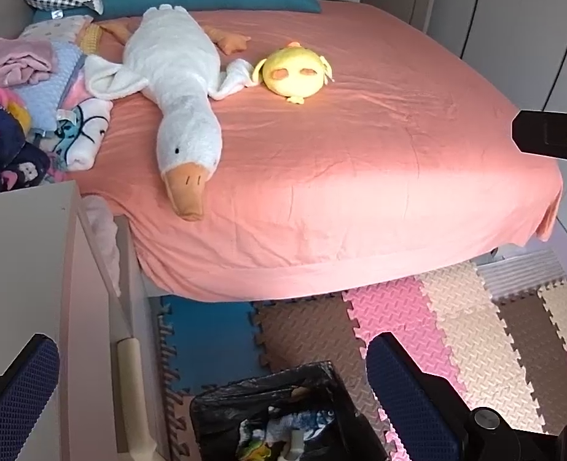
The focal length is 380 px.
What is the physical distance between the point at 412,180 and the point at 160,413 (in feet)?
2.712

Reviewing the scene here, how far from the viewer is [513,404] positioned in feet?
3.139

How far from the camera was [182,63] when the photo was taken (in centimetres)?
85.7

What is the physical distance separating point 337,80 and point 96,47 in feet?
2.845

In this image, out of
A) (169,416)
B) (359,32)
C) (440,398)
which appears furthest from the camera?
(359,32)

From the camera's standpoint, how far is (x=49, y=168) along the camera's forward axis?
0.579 m

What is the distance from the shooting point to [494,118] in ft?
3.883

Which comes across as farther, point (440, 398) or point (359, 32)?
point (359, 32)

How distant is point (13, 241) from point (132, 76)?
2.428 feet

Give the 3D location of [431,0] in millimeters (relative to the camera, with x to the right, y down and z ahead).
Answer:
(1106, -1576, 2147)

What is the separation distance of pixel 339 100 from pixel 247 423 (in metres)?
0.902

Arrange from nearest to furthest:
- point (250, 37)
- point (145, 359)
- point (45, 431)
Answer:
point (45, 431) < point (145, 359) < point (250, 37)

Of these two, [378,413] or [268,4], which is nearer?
[378,413]

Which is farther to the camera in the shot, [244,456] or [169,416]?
[169,416]

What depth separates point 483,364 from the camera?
1046 millimetres

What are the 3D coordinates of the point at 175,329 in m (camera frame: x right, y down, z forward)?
(-0.301, 0.282, 1.016)

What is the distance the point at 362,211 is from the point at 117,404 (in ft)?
2.222

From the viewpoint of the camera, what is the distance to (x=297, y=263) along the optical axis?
97.3 centimetres

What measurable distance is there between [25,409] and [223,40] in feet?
4.385

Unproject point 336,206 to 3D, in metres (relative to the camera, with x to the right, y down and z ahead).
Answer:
(0.125, -0.055, 0.873)

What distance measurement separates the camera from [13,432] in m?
0.063

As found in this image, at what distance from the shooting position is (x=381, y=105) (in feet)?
3.551

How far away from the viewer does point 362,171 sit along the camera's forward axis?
34.54 inches
